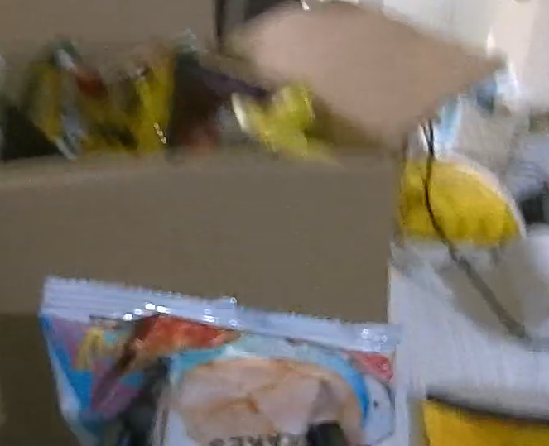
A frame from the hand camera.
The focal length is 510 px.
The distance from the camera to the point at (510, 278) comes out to 14 inches.
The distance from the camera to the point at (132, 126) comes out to 11 inches.
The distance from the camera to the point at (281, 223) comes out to 9 inches.
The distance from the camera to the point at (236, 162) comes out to 8 inches.
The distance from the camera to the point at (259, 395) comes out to 4 inches.
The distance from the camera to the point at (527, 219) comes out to 18 inches.
